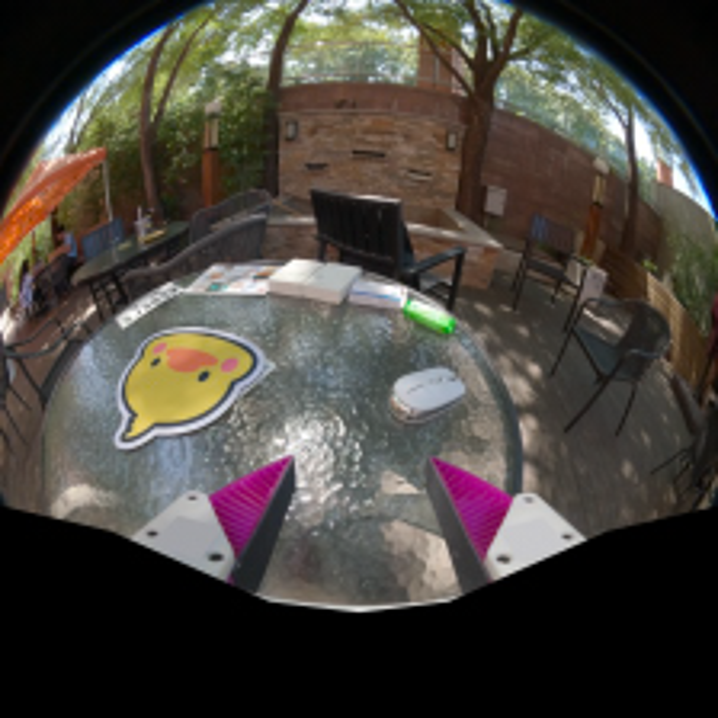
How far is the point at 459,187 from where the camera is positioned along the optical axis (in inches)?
128.21

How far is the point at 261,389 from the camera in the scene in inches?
12.96

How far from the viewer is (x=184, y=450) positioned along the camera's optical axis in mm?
248

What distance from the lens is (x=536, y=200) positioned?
331.1 cm

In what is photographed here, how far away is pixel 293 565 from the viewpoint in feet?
0.587

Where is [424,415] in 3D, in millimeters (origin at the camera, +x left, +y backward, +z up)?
(-75, -313, -66)

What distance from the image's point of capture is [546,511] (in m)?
0.081

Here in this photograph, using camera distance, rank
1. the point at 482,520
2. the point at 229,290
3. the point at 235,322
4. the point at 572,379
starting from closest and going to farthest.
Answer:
the point at 482,520, the point at 235,322, the point at 229,290, the point at 572,379

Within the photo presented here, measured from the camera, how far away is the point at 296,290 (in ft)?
1.661

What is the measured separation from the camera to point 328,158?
3.170 m

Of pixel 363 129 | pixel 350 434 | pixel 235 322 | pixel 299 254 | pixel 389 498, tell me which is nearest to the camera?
pixel 389 498

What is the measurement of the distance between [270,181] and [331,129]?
115.2 cm

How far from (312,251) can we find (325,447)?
2274mm

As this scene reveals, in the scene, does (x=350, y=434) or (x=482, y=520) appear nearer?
(x=482, y=520)

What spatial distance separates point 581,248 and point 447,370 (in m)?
4.397

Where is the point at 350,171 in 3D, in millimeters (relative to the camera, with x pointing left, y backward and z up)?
(118, -3282, 2599)

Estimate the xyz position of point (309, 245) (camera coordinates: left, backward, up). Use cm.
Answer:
(42.8, -224.2, 96.5)

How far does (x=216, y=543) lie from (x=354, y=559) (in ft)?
0.545

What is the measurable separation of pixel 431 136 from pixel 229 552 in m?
4.281

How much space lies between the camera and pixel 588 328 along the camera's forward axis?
2.098m

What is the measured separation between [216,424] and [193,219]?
2019 mm

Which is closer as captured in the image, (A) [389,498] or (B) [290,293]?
(A) [389,498]

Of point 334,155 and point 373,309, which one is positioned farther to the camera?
point 334,155
